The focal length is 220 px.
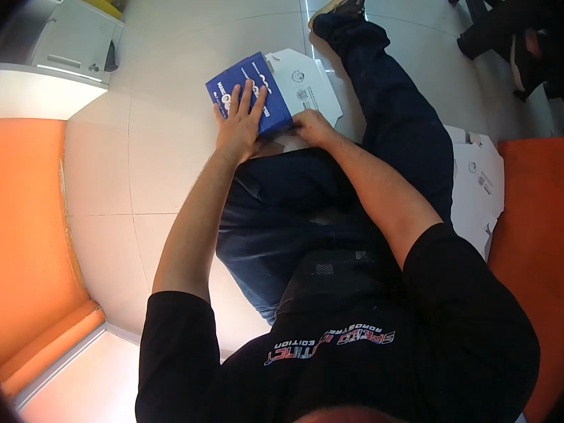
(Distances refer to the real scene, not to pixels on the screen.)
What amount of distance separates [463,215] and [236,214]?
2.036 ft

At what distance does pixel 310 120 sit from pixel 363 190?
0.197 m

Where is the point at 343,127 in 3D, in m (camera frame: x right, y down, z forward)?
(0.153, -0.208, 0.490)

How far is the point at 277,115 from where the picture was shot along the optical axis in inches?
15.81

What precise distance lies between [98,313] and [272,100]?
1.414 m

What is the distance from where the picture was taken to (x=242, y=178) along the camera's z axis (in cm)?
41.3

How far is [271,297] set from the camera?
41.7 cm

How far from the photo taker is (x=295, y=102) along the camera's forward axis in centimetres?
49.9

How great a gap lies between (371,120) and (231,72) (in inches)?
12.44

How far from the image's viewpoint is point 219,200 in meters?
0.334

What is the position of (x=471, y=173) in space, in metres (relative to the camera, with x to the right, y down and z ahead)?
(0.549, -0.114, 0.439)

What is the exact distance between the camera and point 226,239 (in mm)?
417

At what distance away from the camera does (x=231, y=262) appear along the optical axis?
42.3cm

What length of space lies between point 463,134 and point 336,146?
1.451 feet

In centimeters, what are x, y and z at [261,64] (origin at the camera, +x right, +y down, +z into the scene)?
(-4.4, -31.3, 38.3)

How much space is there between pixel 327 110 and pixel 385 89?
0.170 meters

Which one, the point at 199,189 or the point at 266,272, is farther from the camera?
the point at 266,272

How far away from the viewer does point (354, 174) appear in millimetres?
357

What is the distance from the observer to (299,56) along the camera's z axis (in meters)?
0.462
